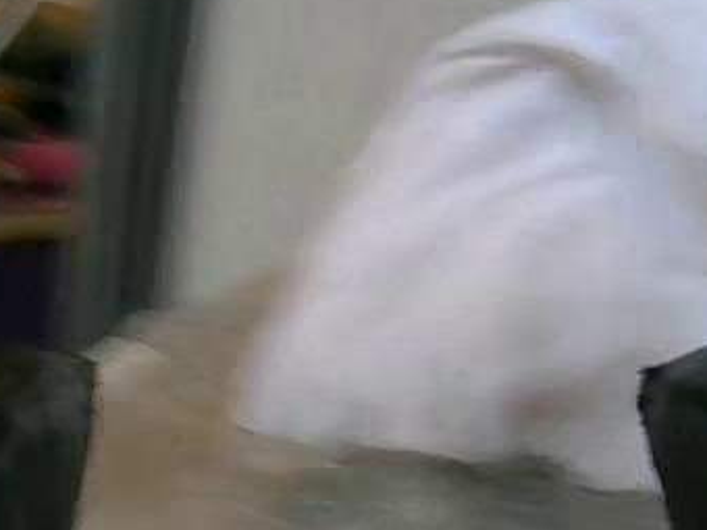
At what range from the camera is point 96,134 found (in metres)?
0.781

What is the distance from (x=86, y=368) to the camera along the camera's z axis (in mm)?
102

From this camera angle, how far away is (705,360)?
3.90 inches

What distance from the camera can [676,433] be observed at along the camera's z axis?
0.312 ft

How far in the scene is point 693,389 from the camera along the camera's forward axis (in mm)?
93
